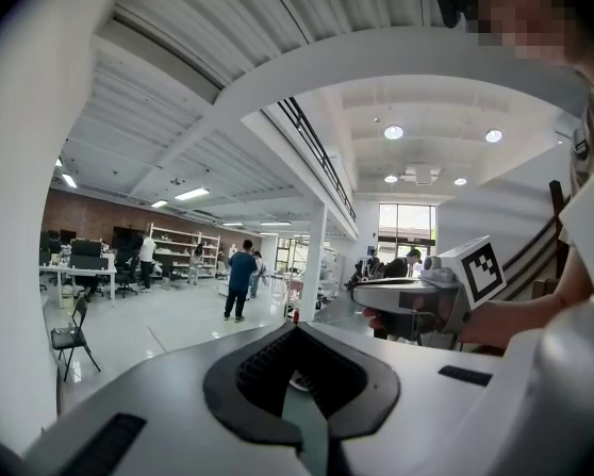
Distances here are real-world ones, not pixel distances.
**Measure the straight-line distance from the spot at pixel (197, 216) to the spot at pixel (313, 222). Tell me briefly.**
Best guess: 4.39 m.

**For the spot at pixel (313, 222) and the spot at pixel (261, 300), which is farther from the camera? Tell me briefly.**
Looks like the spot at pixel (261, 300).

**How far is the spot at pixel (256, 242) from where the picture was taken? Tell me briefly.**
Maybe 6.83 m.

**Check the photo: how much farther is the spot at pixel (435, 187) than the spot at pixel (438, 279)? Tell me briefly.**
The spot at pixel (435, 187) is 5.76 m farther back.

**What distance separates the spot at pixel (159, 210) from the camera? Tell me briefly.**
The depth is 4.45 m.

**What is the distance between the camera and the spot at pixel (197, 216)? Tell me briefly.**
Depth: 5.20 m.

